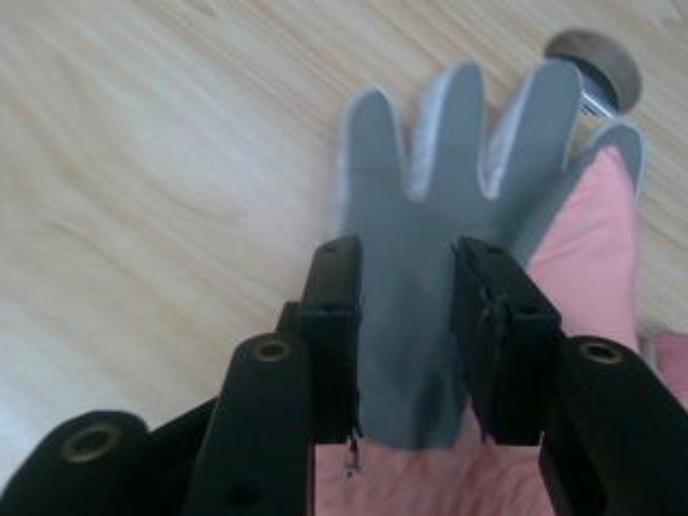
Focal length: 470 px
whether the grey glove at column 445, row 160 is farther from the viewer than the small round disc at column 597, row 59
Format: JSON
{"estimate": false}
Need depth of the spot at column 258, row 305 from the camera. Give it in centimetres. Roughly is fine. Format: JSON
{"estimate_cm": 17}
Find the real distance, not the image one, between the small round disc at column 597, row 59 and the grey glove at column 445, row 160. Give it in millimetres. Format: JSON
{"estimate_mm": 121}
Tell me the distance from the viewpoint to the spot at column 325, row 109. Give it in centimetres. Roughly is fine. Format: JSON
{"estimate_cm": 19}
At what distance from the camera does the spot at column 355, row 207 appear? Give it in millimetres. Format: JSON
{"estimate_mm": 150}
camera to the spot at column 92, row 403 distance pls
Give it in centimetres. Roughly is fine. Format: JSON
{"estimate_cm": 15}
